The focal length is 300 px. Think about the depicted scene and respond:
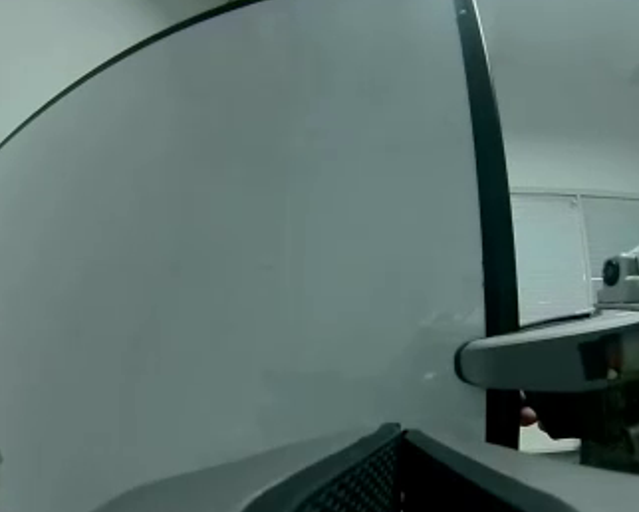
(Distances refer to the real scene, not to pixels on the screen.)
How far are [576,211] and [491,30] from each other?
1.616 metres

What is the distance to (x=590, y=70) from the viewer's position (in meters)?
1.803

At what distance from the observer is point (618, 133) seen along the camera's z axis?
5.504 ft

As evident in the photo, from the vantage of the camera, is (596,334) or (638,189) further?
(638,189)

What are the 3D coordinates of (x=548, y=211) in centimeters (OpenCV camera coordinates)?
(166.6, -37.7, 179.5)

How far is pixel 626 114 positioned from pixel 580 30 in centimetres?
87.2

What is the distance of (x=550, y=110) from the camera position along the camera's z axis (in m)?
1.938

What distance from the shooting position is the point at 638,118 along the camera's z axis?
162.1 cm

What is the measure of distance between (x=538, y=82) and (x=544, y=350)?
3.056m

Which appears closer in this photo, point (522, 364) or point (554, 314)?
point (522, 364)

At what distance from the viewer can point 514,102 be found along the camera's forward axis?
2.064m

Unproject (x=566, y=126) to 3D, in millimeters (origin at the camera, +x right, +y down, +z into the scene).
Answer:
(1969, -1169, 1863)

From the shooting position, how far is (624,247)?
1.520 metres

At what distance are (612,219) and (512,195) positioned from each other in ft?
2.775

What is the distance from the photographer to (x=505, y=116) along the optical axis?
2074 millimetres

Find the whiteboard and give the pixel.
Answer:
[225, 217]

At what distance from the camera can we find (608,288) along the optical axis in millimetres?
144
